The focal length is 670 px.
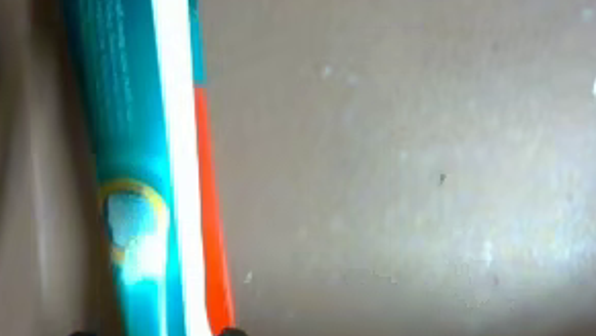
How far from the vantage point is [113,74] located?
73mm

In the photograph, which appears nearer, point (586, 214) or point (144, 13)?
point (144, 13)

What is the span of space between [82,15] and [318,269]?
0.089 metres

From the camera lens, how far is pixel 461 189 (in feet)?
0.469

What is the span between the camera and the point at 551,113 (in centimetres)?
13.8

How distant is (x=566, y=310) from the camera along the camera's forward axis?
0.510 feet

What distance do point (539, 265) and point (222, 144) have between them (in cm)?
7.0

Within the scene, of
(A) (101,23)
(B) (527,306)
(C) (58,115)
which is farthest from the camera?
(B) (527,306)

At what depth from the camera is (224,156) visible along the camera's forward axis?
0.136m

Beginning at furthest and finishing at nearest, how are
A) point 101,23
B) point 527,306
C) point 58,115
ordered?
point 527,306, point 58,115, point 101,23

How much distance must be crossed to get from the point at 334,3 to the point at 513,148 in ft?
0.150

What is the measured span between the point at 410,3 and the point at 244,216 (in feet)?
0.174

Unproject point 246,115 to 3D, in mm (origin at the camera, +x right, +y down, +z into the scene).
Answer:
(-10, -10, 133)

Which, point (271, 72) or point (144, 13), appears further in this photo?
point (271, 72)

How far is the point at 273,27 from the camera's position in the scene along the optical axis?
12.7 cm

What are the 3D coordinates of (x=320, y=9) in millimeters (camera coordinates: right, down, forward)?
(4, -30, 126)

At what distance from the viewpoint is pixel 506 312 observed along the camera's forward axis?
154mm

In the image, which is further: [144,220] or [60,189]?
[60,189]

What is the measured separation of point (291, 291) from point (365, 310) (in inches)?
0.65

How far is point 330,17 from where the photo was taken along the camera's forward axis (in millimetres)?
127

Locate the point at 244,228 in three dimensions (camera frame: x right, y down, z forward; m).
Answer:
(-0.012, 0.013, 0.142)

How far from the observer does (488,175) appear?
142mm

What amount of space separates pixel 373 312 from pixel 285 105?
51mm
